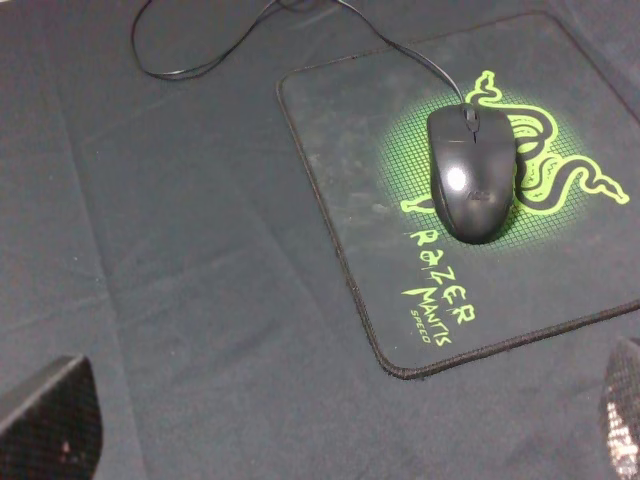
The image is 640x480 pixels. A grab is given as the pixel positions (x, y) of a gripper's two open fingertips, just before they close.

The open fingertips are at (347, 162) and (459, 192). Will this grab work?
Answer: No

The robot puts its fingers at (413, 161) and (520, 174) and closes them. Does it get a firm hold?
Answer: Yes

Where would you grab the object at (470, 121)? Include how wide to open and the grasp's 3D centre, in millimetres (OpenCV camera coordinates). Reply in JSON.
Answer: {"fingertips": [[412, 178], [527, 174]], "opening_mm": 79, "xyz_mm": [100, -46, 422]}

